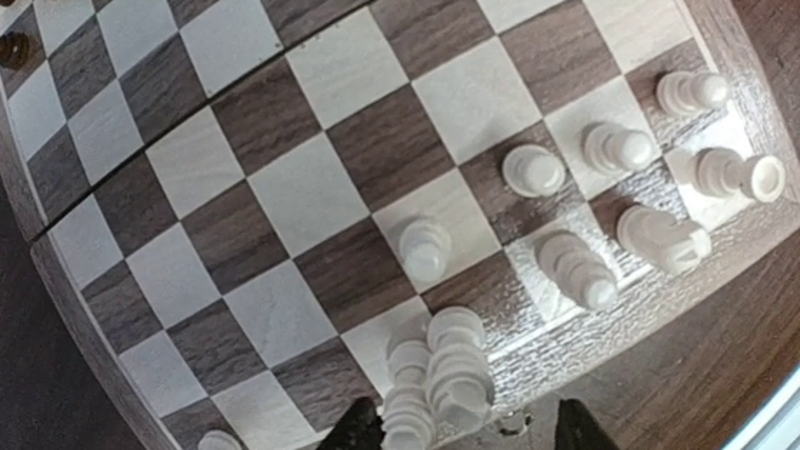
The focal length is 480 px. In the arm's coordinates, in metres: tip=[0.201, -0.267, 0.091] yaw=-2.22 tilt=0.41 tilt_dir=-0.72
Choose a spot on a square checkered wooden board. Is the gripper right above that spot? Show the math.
Square checkered wooden board: at (310, 72)
Spot straight below the gripper: (469, 411)
Offset right in the picture ≈ -0.048 m
Offset up in the picture ≈ 0.083 m
Picture right, in the arm's axes = (cos(yaw), sin(yaw)) = (cos(-2.22), sin(-2.22)) = (-0.605, -0.797)
Picture up, in the arm's axes = (-sin(yaw), cos(yaw)) = (0.797, -0.605)
Move = offset right × picture right + offset up × picture up = -0.048 × (-0.605, -0.797) + 0.083 × (0.797, -0.605) = (0.095, -0.012) m
New position = tip + move = (0.201, -0.267) + (0.095, -0.012) = (0.296, -0.279) m
Length of the move = √(0.095² + (-0.012)²) = 0.096 m
Lined up (within 0.02 m)? 0.096 ≥ 0.02, so no
